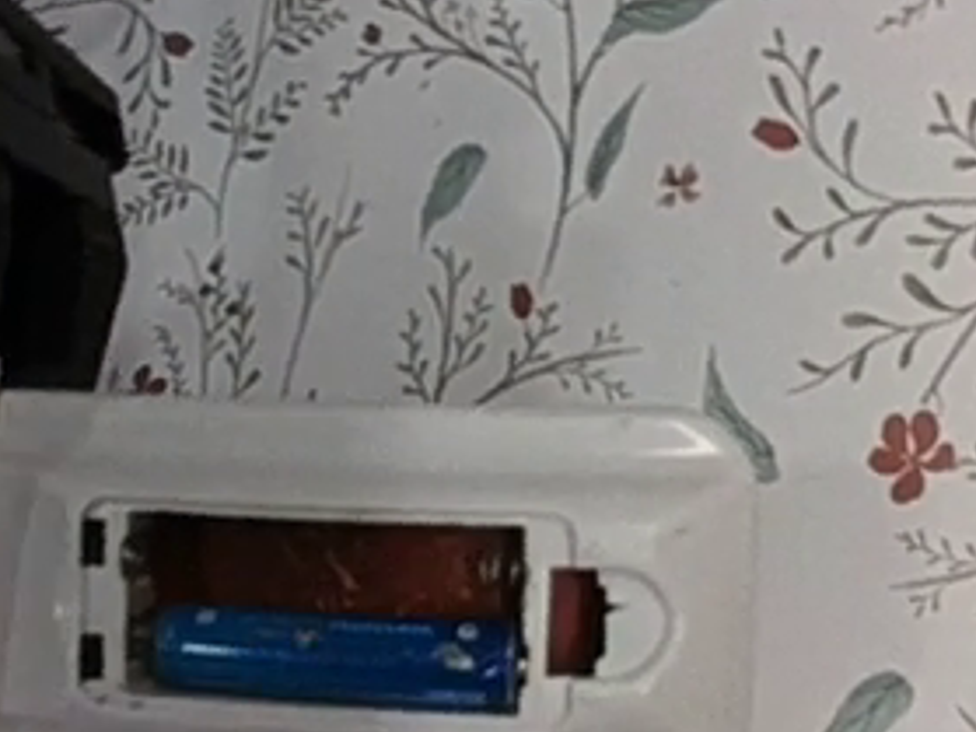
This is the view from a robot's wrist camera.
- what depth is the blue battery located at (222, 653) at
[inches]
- 5.1 inches
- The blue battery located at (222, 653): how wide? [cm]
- 1.0 centimeters
